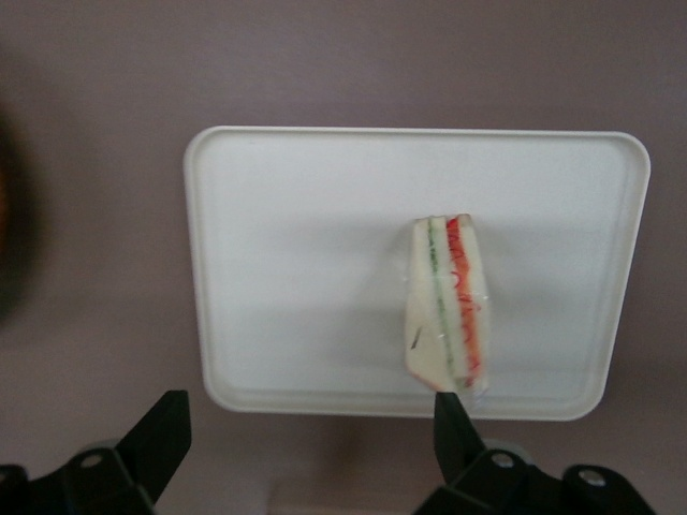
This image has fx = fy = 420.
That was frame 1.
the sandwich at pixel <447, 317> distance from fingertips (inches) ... 6.7
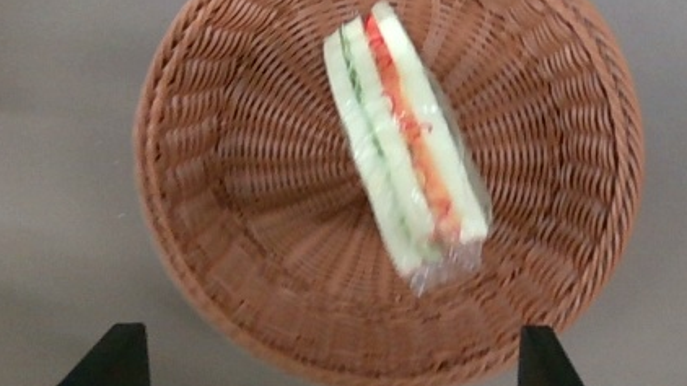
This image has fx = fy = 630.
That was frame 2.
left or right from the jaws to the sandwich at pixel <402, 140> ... right
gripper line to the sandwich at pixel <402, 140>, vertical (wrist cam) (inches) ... 0.9 up
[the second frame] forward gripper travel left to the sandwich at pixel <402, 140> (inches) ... 6.1
